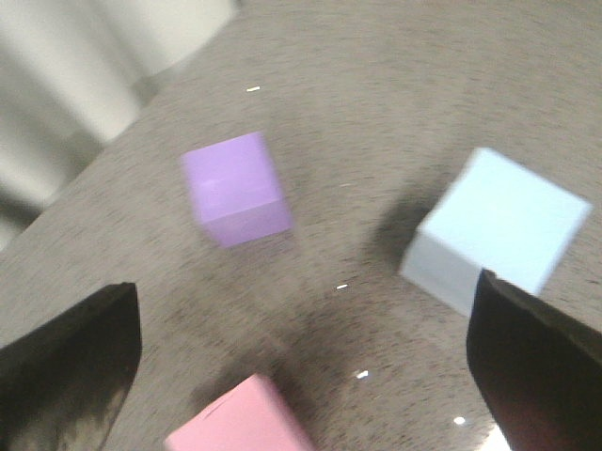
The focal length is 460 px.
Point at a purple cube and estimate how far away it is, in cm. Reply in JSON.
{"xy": [237, 196], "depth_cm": 31.9}
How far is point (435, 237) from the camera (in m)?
0.24
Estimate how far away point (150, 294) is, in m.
0.36
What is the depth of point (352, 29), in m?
0.44
